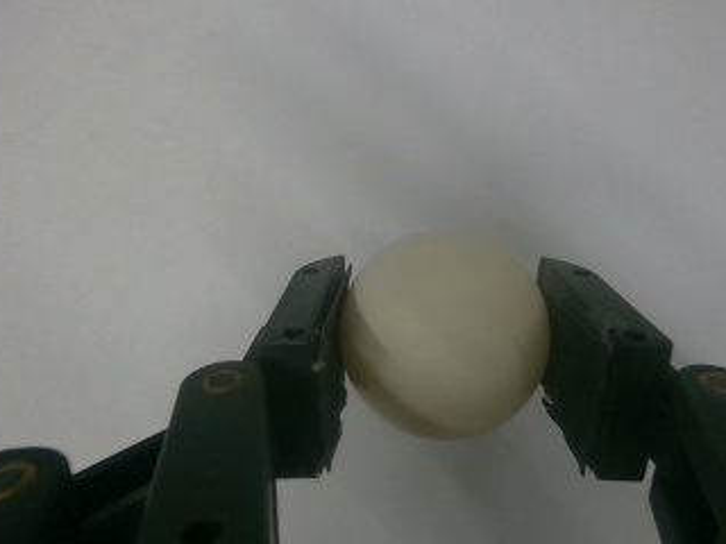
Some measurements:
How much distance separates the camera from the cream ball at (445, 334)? 8.2 cm
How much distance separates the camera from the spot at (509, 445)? 15.1 cm
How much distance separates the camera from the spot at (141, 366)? 16.0 cm
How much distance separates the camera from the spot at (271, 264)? 16.5 cm
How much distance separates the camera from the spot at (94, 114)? 17.8 cm
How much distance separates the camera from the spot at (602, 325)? 7.3 cm
